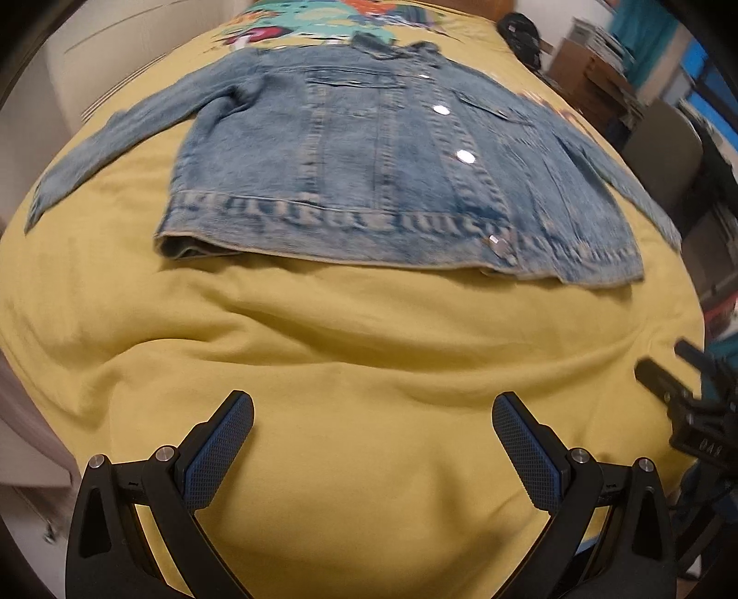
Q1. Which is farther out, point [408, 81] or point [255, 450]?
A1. point [408, 81]

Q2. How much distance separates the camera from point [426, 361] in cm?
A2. 16.5 centimeters

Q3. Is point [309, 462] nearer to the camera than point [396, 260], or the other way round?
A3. point [309, 462]

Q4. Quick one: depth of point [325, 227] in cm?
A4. 17.3 centimeters

